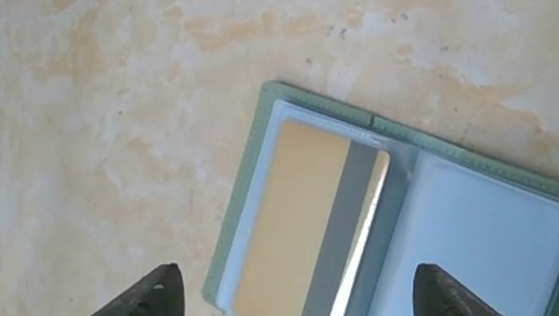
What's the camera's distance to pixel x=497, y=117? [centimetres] Roughly 22.4 centimetres from the viewpoint.
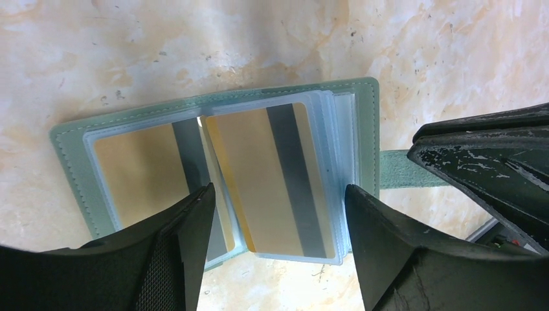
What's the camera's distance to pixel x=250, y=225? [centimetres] Roughly 16.1 centimetres from the viewpoint.
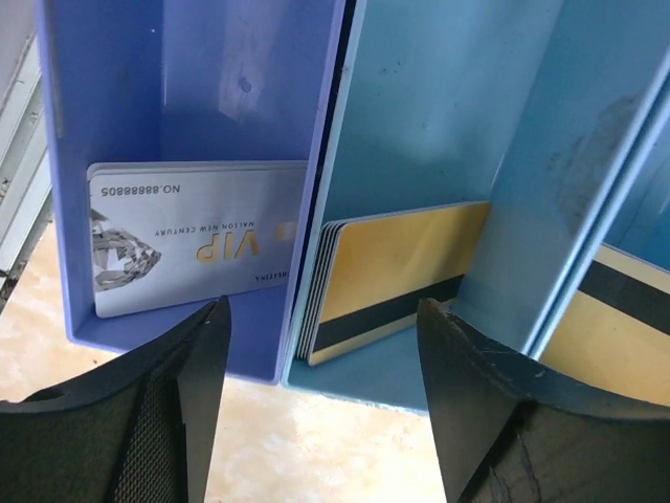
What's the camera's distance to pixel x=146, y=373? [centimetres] Roughly 8.3 centimetres from the viewpoint.
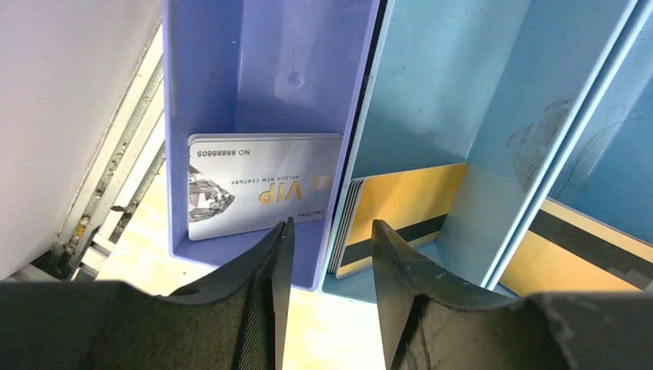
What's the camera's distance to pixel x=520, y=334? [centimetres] Roughly 3.7 centimetres from the viewpoint.
